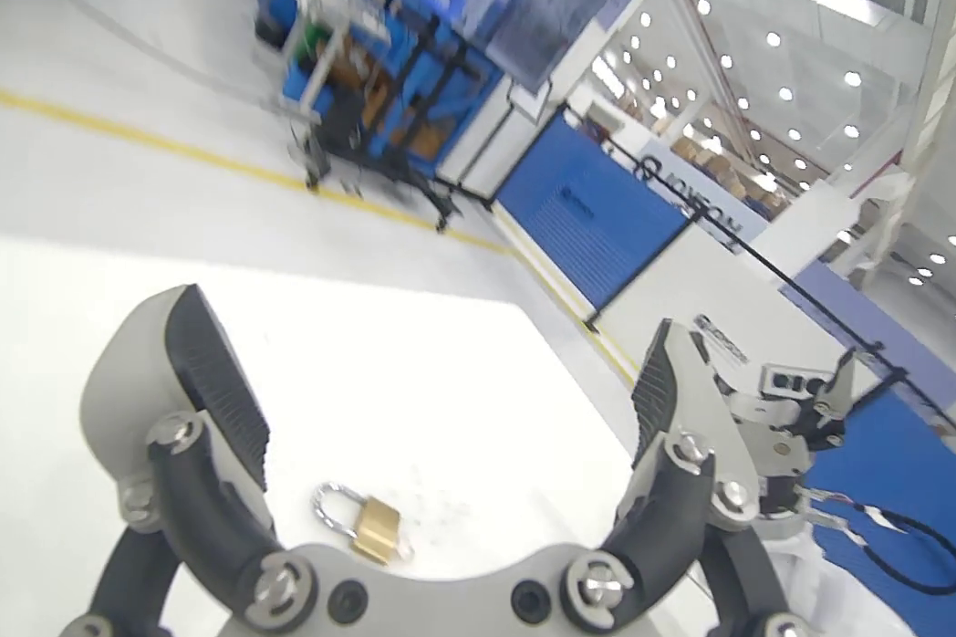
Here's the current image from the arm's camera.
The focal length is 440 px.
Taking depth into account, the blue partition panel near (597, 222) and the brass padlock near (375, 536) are 139 inches apart.
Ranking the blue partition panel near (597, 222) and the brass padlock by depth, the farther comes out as the blue partition panel.
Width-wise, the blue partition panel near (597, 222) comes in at 36 inches.
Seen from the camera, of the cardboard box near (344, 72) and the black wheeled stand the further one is the cardboard box.
